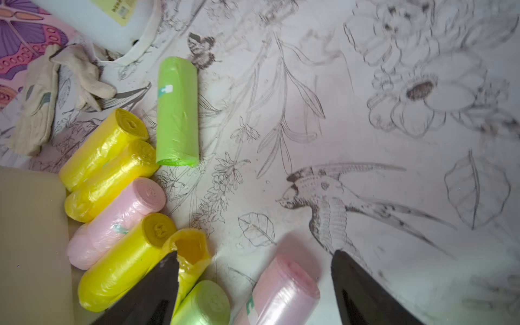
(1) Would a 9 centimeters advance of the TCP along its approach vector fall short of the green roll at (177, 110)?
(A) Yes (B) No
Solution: A
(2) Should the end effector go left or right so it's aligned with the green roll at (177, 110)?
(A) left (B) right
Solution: A
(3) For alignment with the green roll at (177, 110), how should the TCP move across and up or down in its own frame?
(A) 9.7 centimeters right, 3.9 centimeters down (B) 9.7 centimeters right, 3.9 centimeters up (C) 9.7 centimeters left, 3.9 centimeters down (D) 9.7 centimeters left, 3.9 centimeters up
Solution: D
